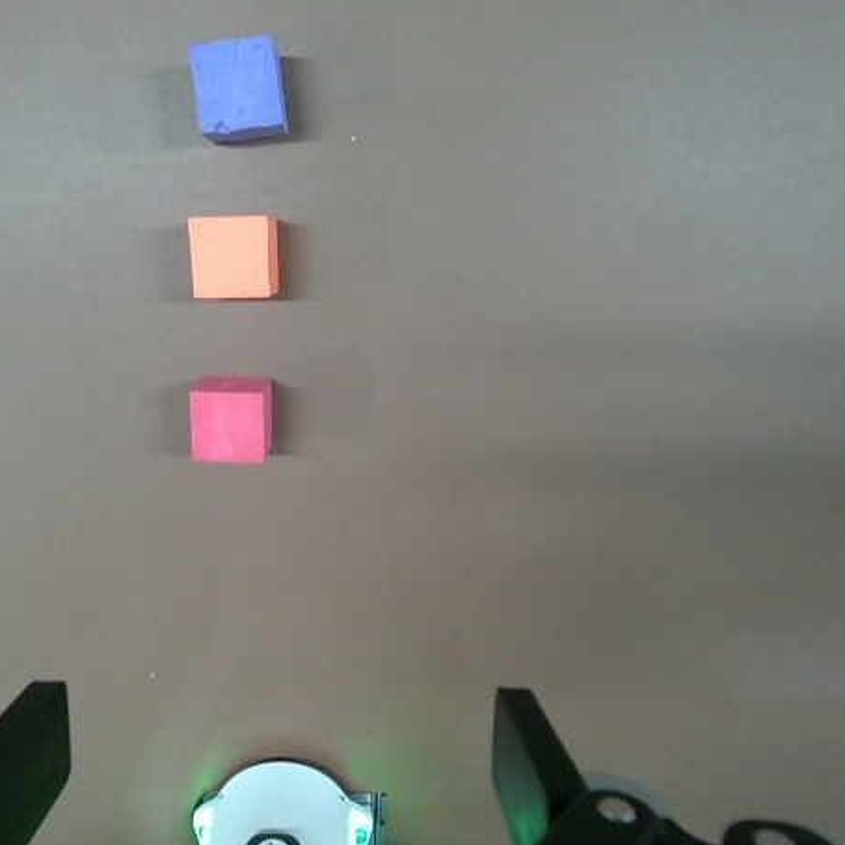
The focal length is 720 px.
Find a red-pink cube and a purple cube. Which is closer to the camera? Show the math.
Red-pink cube: pixel (231, 419), depth ≈ 58.5 cm
Purple cube: pixel (239, 88), depth ≈ 51.4 cm
Compare the depths: 51.4 < 58.5
Closer to the camera: purple cube
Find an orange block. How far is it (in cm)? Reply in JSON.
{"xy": [235, 257], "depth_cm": 54.1}
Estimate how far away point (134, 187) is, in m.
0.59
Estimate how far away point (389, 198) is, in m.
0.59
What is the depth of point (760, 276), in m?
0.60
